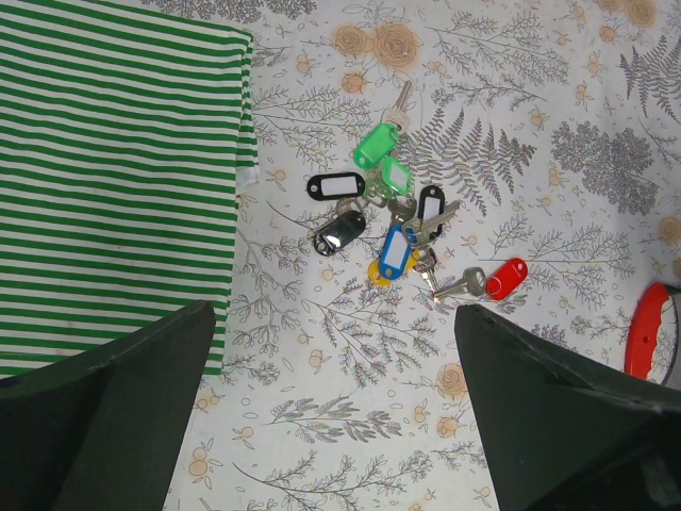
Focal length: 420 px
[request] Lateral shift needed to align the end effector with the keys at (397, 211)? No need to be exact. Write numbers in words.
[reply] five centimetres right
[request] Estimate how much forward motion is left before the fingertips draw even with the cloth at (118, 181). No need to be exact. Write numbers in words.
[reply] sixteen centimetres
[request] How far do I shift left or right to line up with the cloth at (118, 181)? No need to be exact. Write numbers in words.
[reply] sixteen centimetres left
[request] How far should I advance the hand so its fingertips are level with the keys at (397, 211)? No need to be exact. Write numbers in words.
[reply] eighteen centimetres
